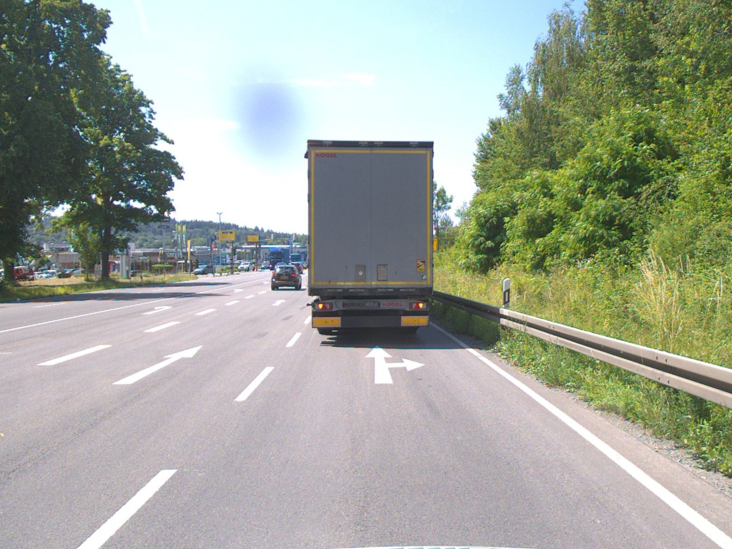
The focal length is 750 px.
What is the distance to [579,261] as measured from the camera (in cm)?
2396

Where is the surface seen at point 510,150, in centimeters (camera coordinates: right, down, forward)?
(903, -735, 4626)

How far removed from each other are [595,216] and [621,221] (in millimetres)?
1378

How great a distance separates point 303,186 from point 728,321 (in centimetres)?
813

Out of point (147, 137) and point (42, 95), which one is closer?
point (42, 95)

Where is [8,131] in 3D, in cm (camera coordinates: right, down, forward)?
(-1998, -762, 4296)

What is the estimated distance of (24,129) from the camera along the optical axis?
3794 centimetres

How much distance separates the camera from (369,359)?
12742 millimetres

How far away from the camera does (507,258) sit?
3213 cm

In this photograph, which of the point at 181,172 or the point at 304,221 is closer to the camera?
the point at 304,221

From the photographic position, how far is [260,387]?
32.6ft

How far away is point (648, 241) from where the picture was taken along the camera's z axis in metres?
20.2

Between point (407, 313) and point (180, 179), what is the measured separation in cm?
5198

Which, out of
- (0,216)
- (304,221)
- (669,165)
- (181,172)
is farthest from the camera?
(181,172)

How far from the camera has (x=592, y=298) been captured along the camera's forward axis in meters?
17.5

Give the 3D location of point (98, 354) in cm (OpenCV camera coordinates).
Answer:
(-479, 137, 1374)

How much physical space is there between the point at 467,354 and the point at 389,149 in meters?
4.37

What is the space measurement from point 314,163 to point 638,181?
37.2 feet

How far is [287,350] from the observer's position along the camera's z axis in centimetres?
1437

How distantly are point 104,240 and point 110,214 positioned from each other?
3.56 meters

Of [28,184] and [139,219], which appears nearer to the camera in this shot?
[28,184]

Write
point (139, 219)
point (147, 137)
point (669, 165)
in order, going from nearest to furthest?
point (669, 165), point (147, 137), point (139, 219)

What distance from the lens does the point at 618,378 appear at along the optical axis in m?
8.34
